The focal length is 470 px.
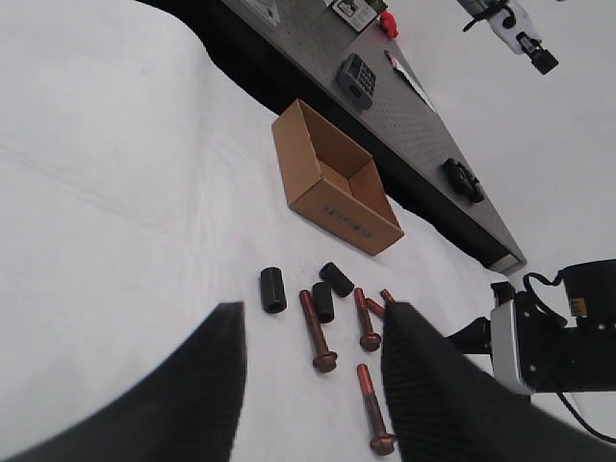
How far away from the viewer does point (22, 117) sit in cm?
29.6

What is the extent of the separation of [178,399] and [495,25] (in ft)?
2.718

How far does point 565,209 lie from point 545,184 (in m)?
0.079

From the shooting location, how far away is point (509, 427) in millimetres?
66

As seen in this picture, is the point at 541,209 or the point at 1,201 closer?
the point at 1,201

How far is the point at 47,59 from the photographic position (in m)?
0.345

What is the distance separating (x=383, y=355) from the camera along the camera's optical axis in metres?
0.116

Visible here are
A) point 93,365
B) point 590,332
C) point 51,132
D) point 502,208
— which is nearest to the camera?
point 93,365

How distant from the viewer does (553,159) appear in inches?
40.95

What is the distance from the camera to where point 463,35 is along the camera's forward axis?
145.1cm

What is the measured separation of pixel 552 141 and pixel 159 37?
903mm

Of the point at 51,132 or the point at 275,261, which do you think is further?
the point at 275,261

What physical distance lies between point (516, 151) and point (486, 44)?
0.400 meters

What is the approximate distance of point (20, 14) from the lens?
1.154 feet

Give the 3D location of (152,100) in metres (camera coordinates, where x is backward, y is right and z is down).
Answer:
(-0.410, -0.134, -0.094)

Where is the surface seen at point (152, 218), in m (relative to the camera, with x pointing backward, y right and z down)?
(-0.330, -0.108, 0.005)

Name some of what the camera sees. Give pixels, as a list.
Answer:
- open cardboard box [333,182]

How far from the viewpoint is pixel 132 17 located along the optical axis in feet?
1.525
